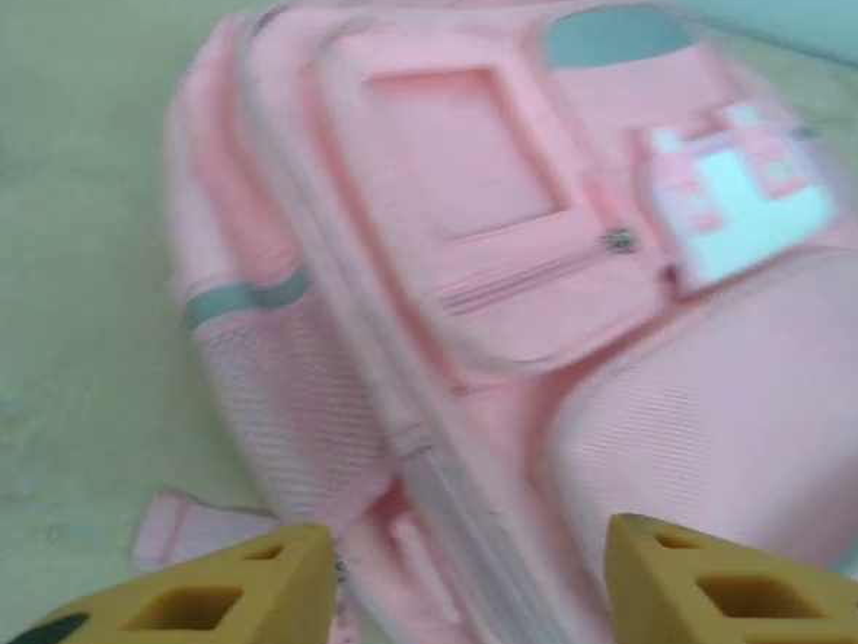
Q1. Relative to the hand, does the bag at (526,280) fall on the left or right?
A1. right

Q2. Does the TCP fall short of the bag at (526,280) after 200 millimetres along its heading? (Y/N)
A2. N

